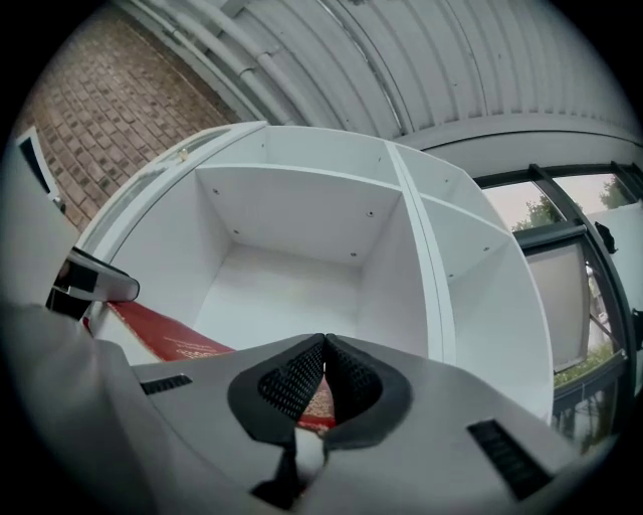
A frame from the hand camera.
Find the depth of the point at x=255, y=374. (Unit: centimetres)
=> 5.3 centimetres.
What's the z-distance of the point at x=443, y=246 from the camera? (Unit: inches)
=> 11.4 inches.
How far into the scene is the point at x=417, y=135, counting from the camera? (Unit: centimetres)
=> 103.6 centimetres.
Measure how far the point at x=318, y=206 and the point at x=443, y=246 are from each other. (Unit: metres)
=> 0.288 metres.
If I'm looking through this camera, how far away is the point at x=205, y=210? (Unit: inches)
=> 11.6 inches.
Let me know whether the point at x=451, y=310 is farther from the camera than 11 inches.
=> No.
